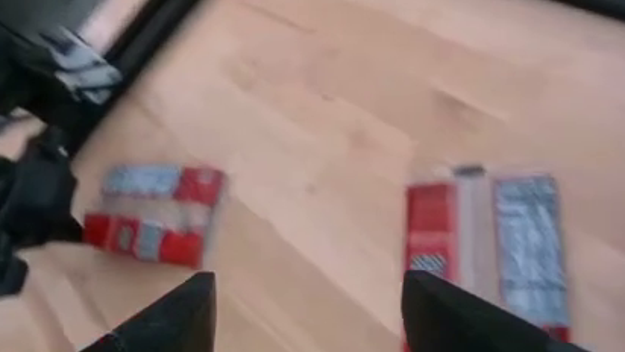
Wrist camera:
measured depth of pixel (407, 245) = 15.5in
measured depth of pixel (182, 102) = 22.5in
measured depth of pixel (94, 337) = 18.8in
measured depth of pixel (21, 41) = 21.1in
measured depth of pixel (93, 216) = 20.4in
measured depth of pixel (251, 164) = 19.5in
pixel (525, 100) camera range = 16.4in
